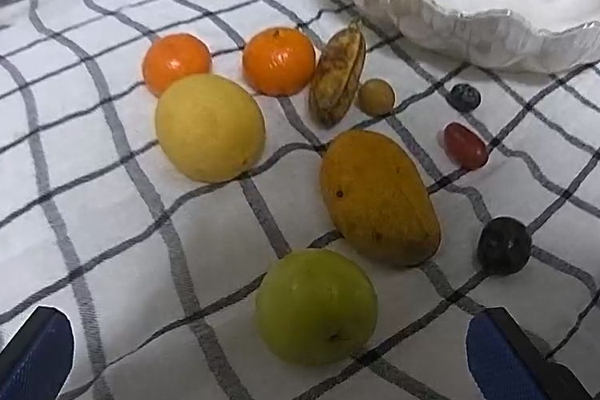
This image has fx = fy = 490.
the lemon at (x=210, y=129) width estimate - 5.3 cm.
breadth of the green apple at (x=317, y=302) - 4.7 cm.
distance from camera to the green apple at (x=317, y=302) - 17.8 cm.
